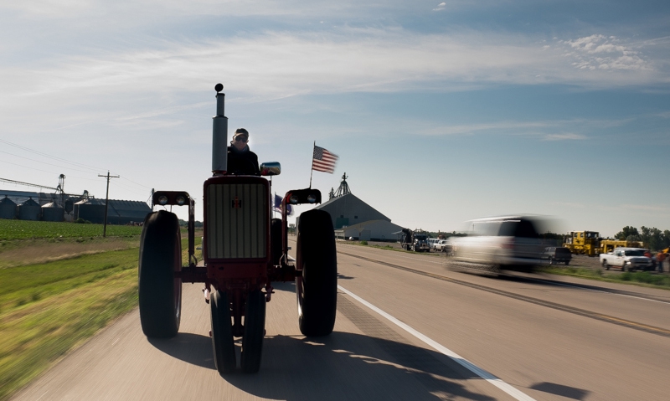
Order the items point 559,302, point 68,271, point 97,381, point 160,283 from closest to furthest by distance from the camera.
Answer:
point 97,381, point 160,283, point 559,302, point 68,271

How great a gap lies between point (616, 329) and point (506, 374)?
4204mm

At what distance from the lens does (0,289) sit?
16422 millimetres

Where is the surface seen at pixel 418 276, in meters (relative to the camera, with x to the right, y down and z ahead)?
(2.75, 2.52, 18.84)

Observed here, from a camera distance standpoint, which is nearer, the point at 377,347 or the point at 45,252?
the point at 377,347

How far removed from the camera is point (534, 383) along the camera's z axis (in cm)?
538

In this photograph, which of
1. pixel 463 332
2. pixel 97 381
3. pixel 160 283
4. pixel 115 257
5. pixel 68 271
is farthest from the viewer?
pixel 115 257

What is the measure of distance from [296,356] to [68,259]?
26.7 m

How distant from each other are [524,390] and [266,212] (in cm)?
301

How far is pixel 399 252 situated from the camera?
156 ft

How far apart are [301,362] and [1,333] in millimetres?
5123

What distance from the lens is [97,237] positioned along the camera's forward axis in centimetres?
5722

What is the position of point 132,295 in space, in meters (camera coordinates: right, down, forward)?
(-4.12, 1.95, 11.62)

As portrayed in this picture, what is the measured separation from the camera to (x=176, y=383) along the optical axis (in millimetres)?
5172

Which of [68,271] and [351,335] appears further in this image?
[68,271]

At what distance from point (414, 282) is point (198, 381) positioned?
11771 mm

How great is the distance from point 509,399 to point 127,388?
3.29 meters

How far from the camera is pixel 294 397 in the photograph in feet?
15.7

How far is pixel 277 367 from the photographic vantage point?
5797mm

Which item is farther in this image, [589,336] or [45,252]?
[45,252]

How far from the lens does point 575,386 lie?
531cm

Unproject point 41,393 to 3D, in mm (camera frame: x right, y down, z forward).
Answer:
(-2474, 1631, 4805)

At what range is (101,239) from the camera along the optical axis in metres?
51.9
